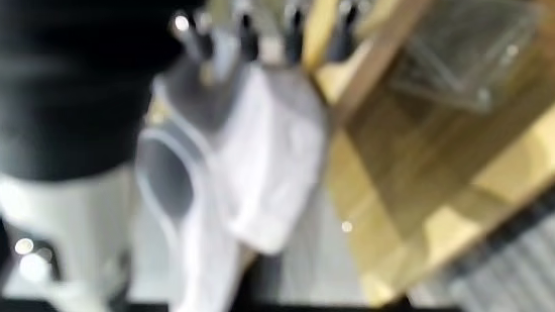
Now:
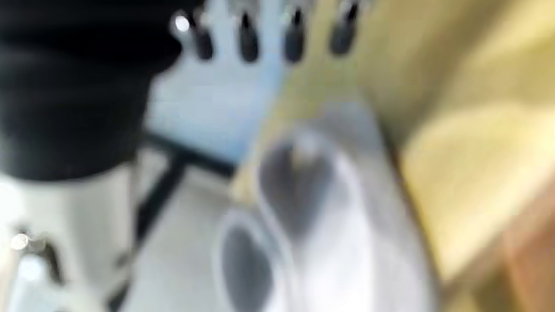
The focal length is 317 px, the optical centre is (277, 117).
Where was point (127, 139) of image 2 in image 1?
on the gripper
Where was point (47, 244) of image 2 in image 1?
on the gripper
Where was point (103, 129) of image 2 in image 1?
on the gripper
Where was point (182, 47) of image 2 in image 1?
on the gripper
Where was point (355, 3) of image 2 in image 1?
on the gripper
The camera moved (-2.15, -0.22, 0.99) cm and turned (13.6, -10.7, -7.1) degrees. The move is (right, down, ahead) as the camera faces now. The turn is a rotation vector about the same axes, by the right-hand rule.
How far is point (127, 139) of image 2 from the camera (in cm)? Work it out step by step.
Match in image 1: it moves with the camera, so can't triangulate
Estimated depth ≈ 8.0 cm
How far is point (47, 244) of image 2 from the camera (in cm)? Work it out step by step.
Match in image 1: it moves with the camera, so can't triangulate
Estimated depth ≈ 10.5 cm
